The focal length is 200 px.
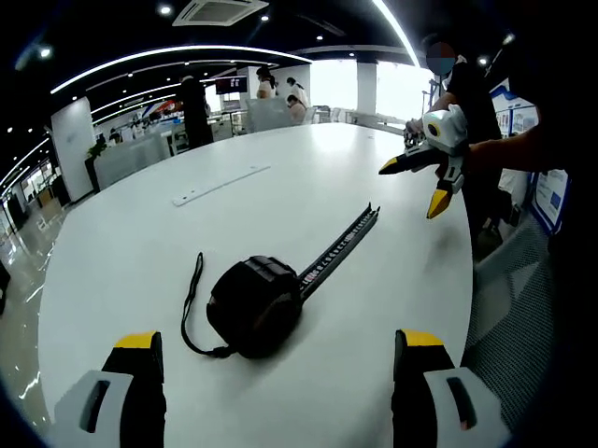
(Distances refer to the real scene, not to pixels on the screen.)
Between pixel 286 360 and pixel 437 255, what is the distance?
27.6 centimetres

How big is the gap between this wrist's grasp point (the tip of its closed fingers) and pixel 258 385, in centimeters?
8.5

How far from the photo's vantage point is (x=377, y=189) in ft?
1.390

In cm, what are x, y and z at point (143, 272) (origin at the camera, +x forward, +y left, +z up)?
(24.2, 22.3, -5.3)

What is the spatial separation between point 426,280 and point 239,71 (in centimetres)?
583.2

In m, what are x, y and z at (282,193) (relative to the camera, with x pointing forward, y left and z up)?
(0.407, 0.014, 0.092)

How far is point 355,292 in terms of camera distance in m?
0.219

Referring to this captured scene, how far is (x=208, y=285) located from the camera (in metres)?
0.231

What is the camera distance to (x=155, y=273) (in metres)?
0.241

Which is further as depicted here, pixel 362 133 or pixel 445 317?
pixel 362 133

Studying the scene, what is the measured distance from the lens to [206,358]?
15.8cm

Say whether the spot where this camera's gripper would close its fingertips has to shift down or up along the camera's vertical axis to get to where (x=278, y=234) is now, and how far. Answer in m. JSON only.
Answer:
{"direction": "up", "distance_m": 0.063}

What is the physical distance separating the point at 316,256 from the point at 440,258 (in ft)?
0.684

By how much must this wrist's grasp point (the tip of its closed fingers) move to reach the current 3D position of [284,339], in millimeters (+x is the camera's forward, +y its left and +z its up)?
(63, 8, -42)

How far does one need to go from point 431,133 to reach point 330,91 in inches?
222.32

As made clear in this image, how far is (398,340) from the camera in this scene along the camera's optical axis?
0.302 ft

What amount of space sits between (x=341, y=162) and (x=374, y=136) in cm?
65.5

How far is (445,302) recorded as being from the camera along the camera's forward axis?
0.625ft

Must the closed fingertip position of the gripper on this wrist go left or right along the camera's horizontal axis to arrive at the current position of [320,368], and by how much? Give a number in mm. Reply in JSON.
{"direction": "right", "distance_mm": 26}

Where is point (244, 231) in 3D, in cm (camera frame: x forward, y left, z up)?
(31.1, 7.1, 0.9)

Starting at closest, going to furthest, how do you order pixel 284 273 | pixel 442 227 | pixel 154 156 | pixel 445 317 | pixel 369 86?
pixel 284 273, pixel 445 317, pixel 442 227, pixel 154 156, pixel 369 86

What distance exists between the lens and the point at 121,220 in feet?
1.180

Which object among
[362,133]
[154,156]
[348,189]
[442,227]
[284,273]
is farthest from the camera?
[362,133]

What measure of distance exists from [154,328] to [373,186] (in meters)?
0.501

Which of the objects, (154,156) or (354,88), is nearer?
(154,156)

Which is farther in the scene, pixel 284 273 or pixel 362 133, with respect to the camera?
pixel 362 133

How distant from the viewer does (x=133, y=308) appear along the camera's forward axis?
0.632 feet
